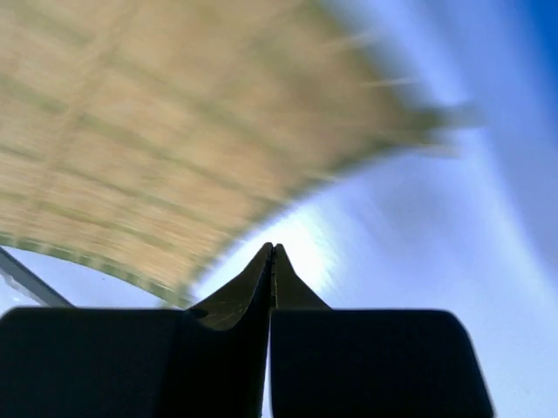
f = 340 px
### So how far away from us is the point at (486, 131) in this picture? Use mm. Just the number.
169

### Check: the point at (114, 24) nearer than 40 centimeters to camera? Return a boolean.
True

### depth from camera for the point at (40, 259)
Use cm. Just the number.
24.0

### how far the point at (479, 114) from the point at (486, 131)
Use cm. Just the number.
1.0

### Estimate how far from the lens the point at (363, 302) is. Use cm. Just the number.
22.9

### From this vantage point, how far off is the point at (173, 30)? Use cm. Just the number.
15.9

